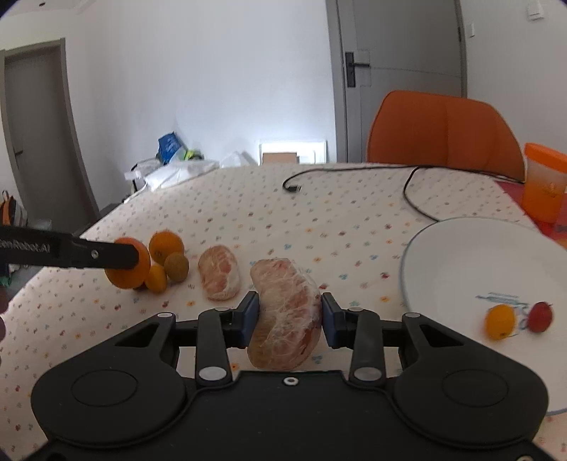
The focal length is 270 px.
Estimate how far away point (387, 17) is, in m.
1.133
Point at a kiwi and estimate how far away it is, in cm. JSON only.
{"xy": [176, 266], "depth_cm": 23.4}
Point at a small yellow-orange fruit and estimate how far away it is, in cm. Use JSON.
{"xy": [500, 321], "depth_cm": 13.2}
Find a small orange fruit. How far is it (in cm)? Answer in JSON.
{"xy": [157, 278], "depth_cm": 22.5}
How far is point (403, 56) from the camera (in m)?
1.254
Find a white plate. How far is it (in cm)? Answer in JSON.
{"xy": [471, 259], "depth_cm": 20.6}
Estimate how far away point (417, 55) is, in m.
1.220
